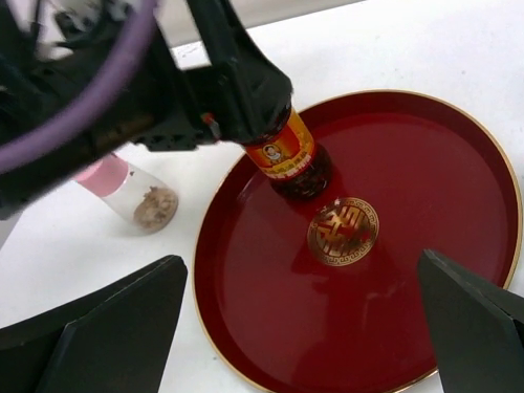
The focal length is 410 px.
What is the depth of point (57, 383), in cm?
7.6
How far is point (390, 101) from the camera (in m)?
0.421
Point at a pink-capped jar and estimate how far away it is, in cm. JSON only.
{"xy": [136, 195], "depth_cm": 46.1}
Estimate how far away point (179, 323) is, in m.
0.411
